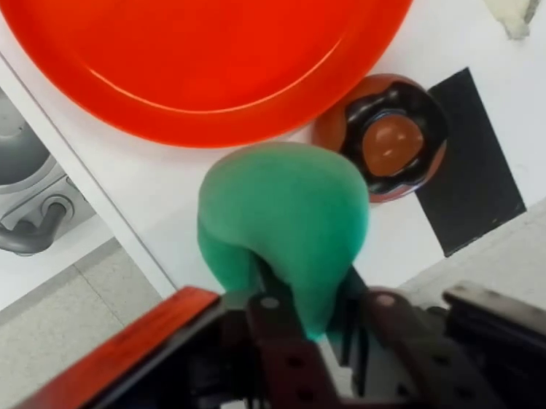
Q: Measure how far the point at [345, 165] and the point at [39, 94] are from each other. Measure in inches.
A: Around 6.1 inches
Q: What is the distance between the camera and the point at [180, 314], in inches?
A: Around 4.6 inches
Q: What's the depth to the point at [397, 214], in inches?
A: Around 11.4 inches
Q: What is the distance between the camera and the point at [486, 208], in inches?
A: Around 11.7 inches
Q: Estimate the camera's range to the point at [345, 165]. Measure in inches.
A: Around 6.3 inches
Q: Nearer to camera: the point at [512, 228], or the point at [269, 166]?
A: The point at [269, 166]
